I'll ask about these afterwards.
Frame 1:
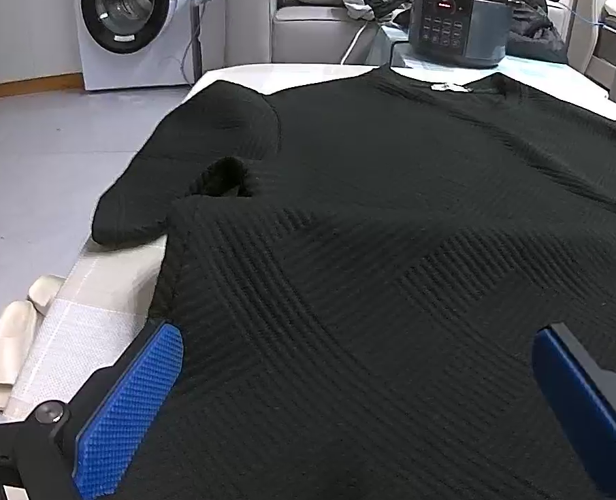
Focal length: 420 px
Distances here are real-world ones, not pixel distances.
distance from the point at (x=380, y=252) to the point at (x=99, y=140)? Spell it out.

One hundred eighty-one centimetres

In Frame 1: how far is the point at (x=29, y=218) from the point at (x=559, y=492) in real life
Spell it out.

One hundred sixty centimetres

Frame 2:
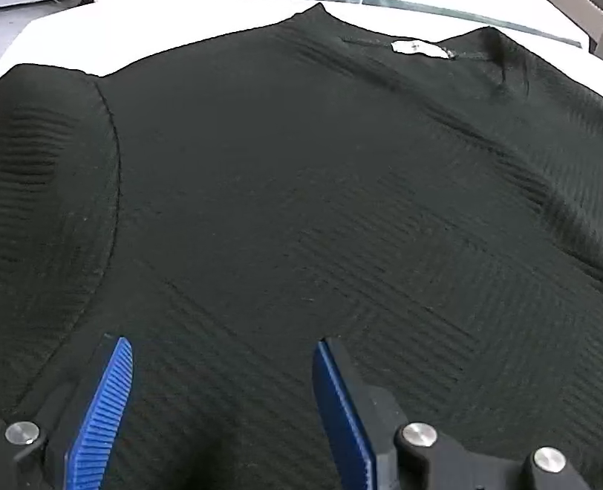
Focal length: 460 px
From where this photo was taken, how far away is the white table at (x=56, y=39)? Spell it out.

Thirty-six centimetres

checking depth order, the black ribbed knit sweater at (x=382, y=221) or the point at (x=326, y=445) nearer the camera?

The point at (x=326, y=445)

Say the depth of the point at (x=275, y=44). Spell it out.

Thirty-six centimetres

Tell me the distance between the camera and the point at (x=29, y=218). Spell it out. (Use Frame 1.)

One hundred twenty-seven centimetres

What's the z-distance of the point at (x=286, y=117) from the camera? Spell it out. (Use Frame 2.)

Thirty centimetres

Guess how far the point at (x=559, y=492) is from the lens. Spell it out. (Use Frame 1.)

Sixteen centimetres

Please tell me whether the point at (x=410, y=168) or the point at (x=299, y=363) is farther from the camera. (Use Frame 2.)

The point at (x=410, y=168)

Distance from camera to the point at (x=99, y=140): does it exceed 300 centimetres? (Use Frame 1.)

No

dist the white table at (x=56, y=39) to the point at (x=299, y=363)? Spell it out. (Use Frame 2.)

Thirty-seven centimetres

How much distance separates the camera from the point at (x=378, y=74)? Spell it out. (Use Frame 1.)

Sixty centimetres

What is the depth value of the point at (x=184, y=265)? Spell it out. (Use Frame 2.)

Twenty-one centimetres

